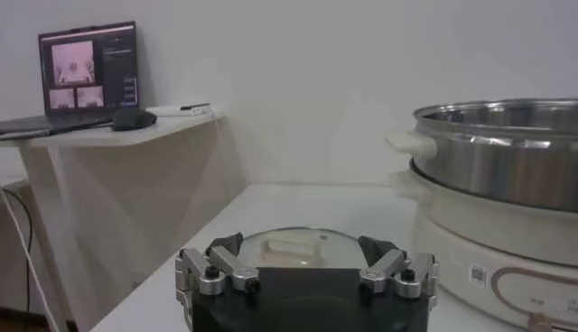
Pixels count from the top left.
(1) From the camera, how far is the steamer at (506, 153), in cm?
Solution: 28.4 cm
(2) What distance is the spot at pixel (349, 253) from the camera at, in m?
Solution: 0.485 m
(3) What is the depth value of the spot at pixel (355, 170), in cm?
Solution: 77.1 cm
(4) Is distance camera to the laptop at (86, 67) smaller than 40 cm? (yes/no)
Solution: no
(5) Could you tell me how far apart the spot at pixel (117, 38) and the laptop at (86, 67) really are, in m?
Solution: 0.144 m
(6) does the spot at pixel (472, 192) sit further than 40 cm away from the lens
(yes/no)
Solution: no
